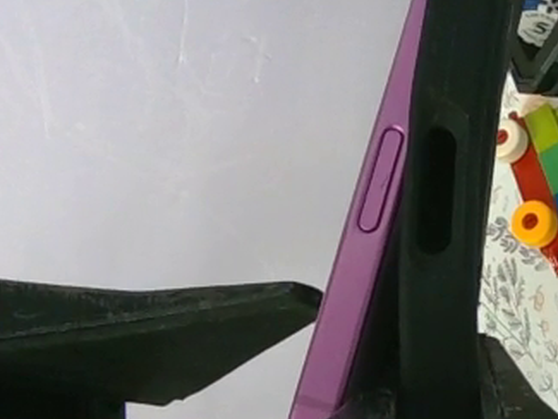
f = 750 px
Input: Ranking the surface at [491, 344] and the surface at [416, 241] by distance from the camera, which comes out farther?
Output: the surface at [491, 344]
Input: How far into the scene is the surface at [364, 249], counting from the camera? Give it in cm.
Output: 12.0 cm
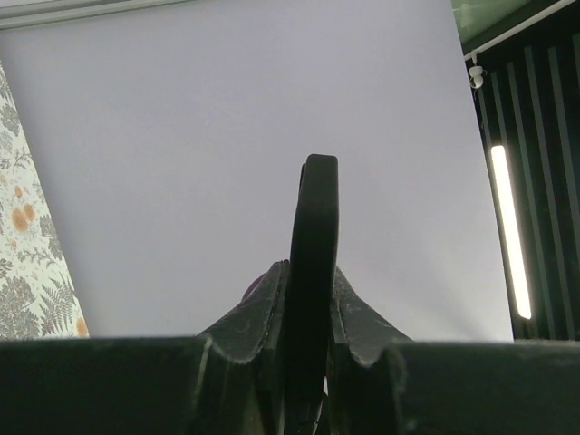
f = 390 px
Input: Ranking the surface at [455, 414] and the surface at [230, 147] by distance from the camera, which comes out farther?
Output: the surface at [230, 147]
Input: How far into the scene is the surface at [20, 148], counting from the camera? Give it in cm.
Output: 72.8 cm
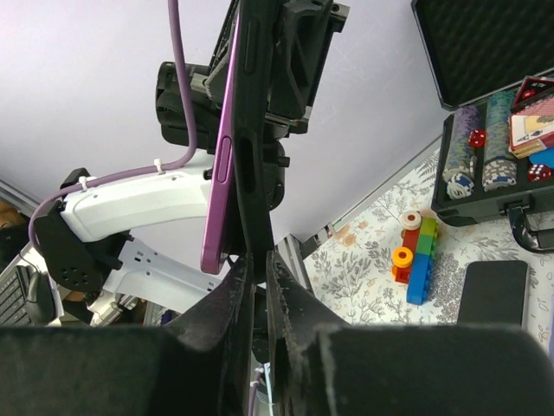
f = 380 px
Input: Ranking the surface at [166, 159] and the surface at [143, 262] by distance from the camera, which comes out farther?
Output: the surface at [166, 159]
Input: How far into the scene is the surface at [517, 103], counting from the camera? Give it in cm.
Output: 52.6 cm
